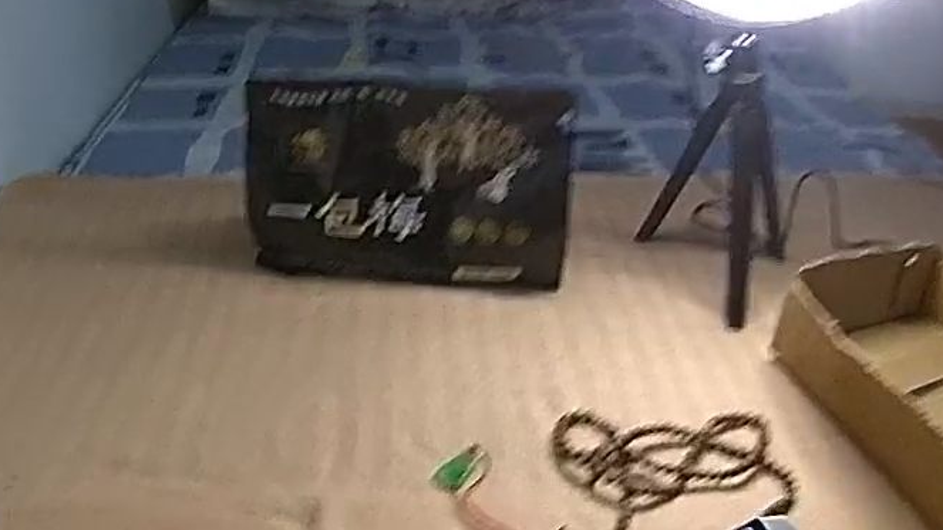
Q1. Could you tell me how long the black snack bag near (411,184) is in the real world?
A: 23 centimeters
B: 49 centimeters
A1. A

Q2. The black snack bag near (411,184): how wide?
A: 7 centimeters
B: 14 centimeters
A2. B

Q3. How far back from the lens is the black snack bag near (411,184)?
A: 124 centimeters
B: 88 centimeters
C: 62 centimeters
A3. C

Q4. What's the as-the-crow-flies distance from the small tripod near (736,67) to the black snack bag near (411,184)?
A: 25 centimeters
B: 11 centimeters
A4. A

